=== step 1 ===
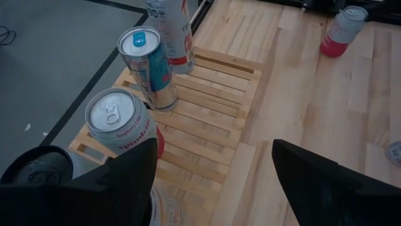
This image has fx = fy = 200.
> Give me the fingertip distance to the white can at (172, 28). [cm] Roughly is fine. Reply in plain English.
The gap from the gripper tips to the white can at (172, 28) is around 22 centimeters.
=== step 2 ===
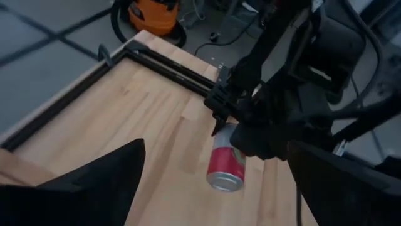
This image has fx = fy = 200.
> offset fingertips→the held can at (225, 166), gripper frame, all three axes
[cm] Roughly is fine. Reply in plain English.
The fingertips will meet the held can at (225, 166) after a gripper-frame move of 3 centimeters right, 14 centimeters down and 19 centimeters forward.
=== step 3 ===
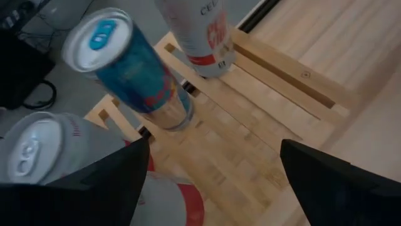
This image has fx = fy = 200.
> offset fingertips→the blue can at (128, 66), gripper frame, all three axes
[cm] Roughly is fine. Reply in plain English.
The gripper-frame move from the fingertips to the blue can at (128, 66) is 6 centimeters left, 4 centimeters up and 4 centimeters forward.
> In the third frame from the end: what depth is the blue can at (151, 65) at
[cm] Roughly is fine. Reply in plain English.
The distance between the lens and the blue can at (151, 65) is 24 centimeters.
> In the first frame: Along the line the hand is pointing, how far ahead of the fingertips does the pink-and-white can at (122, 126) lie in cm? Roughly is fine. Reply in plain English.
Counting only the direction the gripper points, the pink-and-white can at (122, 126) is ahead of the jaw tips by 9 centimeters.
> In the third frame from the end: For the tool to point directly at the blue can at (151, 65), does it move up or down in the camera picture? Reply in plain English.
For the fingers to point right at the blue can at (151, 65), the wrist-cam view says move up.
